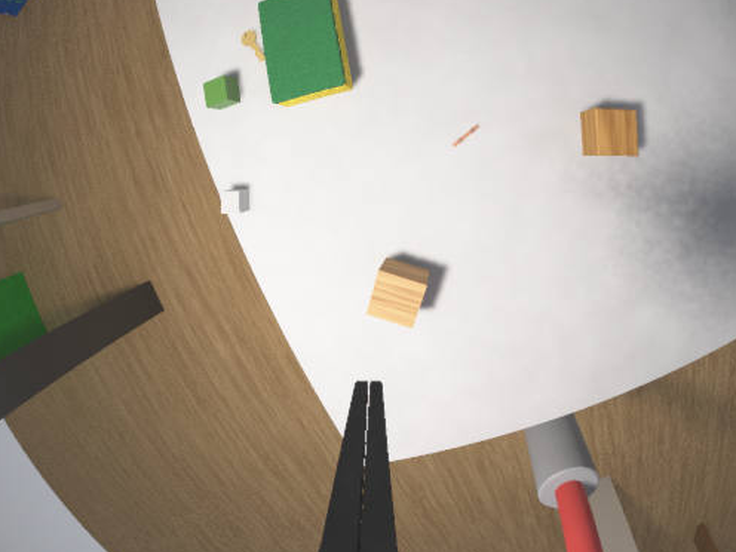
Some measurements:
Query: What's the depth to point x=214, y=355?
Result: ~53.6 inches
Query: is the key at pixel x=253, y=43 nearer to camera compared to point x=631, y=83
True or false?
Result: false
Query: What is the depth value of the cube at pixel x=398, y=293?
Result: ~13.7 inches
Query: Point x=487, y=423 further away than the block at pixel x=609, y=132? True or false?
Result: true
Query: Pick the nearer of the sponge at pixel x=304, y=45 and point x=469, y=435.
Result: the sponge at pixel x=304, y=45
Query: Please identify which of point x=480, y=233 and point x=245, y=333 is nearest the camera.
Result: point x=480, y=233
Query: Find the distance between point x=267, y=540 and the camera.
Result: ~68.8 inches
